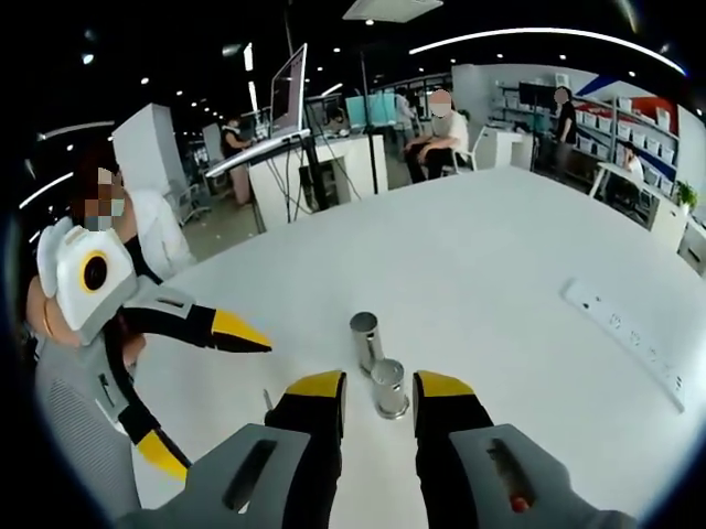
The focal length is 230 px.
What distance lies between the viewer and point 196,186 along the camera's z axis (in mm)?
3308

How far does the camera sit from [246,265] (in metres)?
0.362

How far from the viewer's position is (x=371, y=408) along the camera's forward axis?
165 mm

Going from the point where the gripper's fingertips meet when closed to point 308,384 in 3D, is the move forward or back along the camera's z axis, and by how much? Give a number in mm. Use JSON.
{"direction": "back", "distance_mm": 33}

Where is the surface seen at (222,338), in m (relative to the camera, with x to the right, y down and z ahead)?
(-0.105, 0.050, 0.140)

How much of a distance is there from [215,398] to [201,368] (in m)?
0.050

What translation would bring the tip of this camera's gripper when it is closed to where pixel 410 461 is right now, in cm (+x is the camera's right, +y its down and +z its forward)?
(2.7, 7.6, -0.1)

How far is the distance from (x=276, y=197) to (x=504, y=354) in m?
1.910

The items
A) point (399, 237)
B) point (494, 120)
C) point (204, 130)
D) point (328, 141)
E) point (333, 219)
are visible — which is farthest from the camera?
point (494, 120)

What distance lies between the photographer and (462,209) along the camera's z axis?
16.91 inches

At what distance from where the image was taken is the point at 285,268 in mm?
340

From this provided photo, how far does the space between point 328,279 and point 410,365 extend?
16.2cm

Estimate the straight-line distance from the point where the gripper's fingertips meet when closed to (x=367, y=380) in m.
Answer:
0.070

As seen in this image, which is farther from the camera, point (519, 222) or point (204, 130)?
point (204, 130)

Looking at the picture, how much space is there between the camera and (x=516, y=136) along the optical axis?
2524mm

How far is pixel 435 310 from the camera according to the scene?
241 millimetres

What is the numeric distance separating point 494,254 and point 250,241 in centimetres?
44.1

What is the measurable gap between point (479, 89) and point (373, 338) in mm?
6045

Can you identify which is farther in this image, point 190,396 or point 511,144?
point 511,144

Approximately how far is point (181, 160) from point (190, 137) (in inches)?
19.94

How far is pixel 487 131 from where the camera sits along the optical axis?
249.5 centimetres

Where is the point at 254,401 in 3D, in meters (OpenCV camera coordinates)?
(-0.104, 0.122, 0.173)

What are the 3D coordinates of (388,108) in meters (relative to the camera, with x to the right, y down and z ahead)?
(0.156, -1.183, 1.422)

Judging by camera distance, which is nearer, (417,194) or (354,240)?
(354,240)

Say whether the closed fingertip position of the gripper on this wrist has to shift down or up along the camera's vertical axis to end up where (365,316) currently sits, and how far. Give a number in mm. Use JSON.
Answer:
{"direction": "up", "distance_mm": 29}

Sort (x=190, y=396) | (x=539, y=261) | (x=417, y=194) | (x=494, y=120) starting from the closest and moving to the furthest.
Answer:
(x=190, y=396), (x=539, y=261), (x=417, y=194), (x=494, y=120)

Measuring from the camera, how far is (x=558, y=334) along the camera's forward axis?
181 mm
